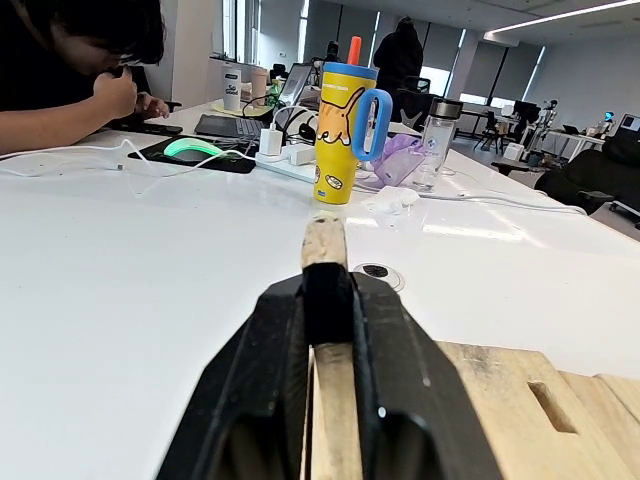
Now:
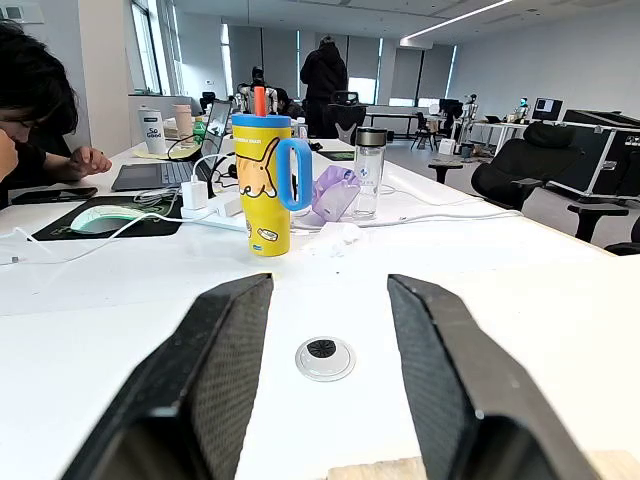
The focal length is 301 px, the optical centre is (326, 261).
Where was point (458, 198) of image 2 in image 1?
[520, 189]
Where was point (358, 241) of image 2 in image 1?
[414, 206]
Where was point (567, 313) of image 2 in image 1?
[614, 295]
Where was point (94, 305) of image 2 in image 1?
[187, 208]
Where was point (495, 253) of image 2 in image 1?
[551, 238]
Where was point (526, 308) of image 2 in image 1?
[574, 283]
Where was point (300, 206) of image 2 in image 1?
[369, 158]
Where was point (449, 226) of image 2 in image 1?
[507, 210]
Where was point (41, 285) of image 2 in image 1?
[143, 188]
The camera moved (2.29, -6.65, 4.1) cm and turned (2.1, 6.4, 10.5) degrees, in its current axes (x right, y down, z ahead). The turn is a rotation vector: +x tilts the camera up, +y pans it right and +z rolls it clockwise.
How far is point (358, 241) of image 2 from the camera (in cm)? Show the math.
In image 1: (414, 206)
Lens distortion: small
Without the rotation = (414, 206) rotated by (-2.1, -6.4, -10.5) degrees = (368, 207)
Disparity in y = 207 - 241 = -34 px
Pixels from centre = 207 - 261 = -54 px
Depth = (focal length × move down - pixels from centre × move ahead) / disparity = (301 × (-6.65) - (-54) × 4.1) / (-34) = (-2001.65 - (-221.4)) / (-34) = -1780.25 / (-34) = 52.4 cm
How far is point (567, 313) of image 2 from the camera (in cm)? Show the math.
In image 1: (614, 295)
Lens distortion: small
Without the rotation = (614, 295) rotated by (-2.1, -6.4, -10.5) degrees = (558, 257)
Disparity in y = 257 - 313 = -56 px
Pixels from centre = 257 - 261 = -4 px
Depth = (focal length × move down - pixels from centre × move ahead) / disparity = (301 × (-6.65) - (-4) × 4.1) / (-56) = (-2001.65 - (-16.4)) / (-56) = -1985.25 / (-56) = 35.5 cm
